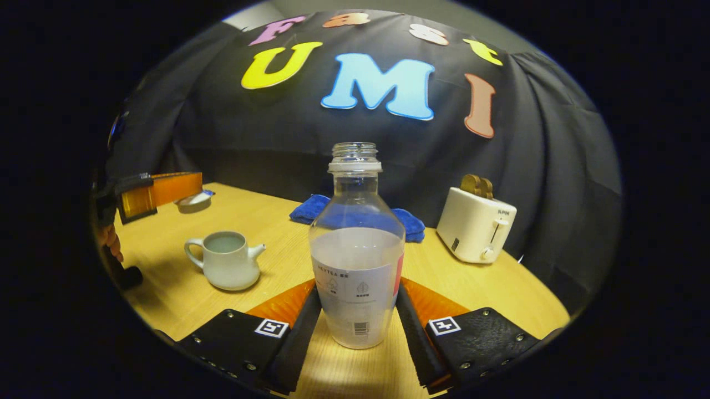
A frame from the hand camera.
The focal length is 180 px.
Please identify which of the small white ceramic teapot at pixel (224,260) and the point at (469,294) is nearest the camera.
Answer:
small white ceramic teapot at pixel (224,260)
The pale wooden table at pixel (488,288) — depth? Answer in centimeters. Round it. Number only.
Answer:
22
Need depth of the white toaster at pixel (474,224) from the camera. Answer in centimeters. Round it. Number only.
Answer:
30
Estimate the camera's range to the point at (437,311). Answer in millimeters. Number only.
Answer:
78
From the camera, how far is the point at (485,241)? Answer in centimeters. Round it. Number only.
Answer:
28
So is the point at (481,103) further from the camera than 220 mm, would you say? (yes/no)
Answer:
Yes
